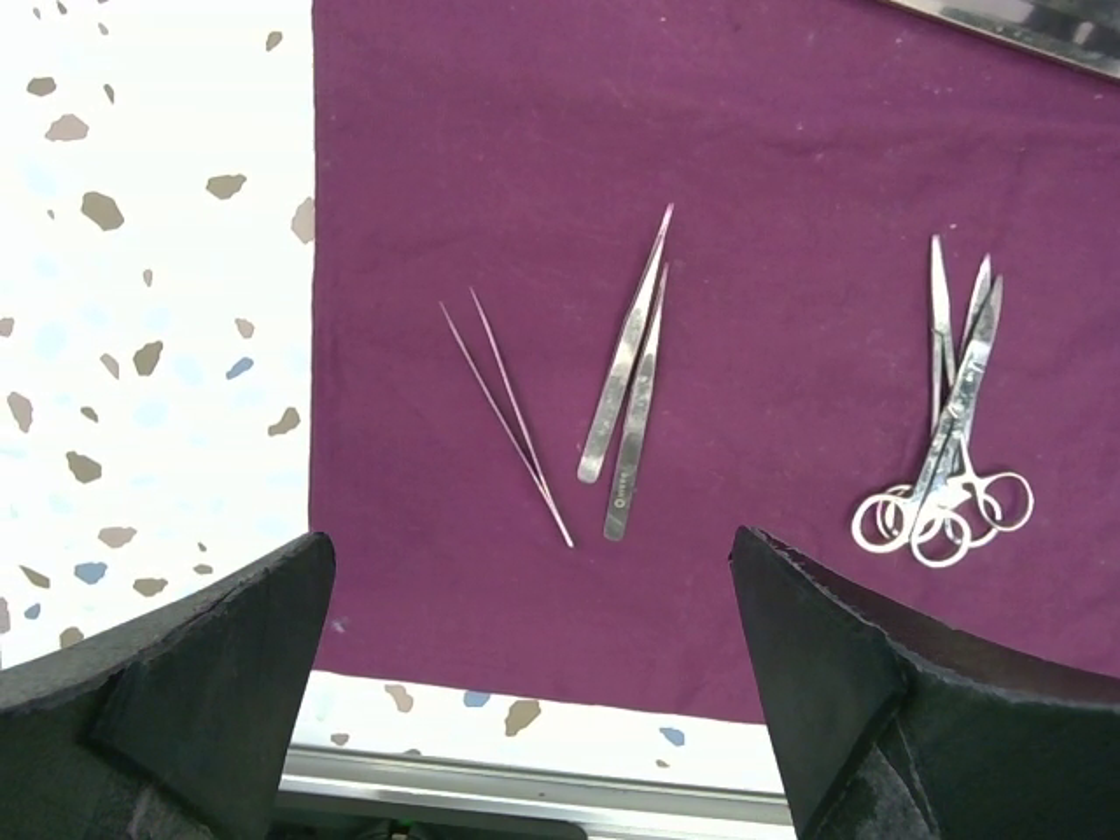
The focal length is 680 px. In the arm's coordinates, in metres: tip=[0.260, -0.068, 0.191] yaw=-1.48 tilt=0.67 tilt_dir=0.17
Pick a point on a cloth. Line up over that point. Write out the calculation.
Cloth: pixel (511, 144)
Spot straight below the gripper: (574, 410)
Gap right in the picture: about -0.028 m
Gap up in the picture: about 0.119 m
Picture right, in the arm's axes = (cos(yaw), sin(yaw)) = (cos(-1.48), sin(-1.48)) = (0.091, -0.996)
Picture up, in the arm's axes = (-sin(yaw), cos(yaw)) = (0.996, 0.091)
Move = gap right * picture right + gap up * picture up = -0.028 * (0.091, -0.996) + 0.119 * (0.996, 0.091) = (0.116, 0.039) m
Target = tip + move = (0.260, -0.068) + (0.116, 0.039) = (0.376, -0.029) m
Distance to move = sqrt(0.116^2 + 0.039^2) = 0.122 m
Lined up before the move (within 0.02 m)? 0.122 >= 0.02, so no
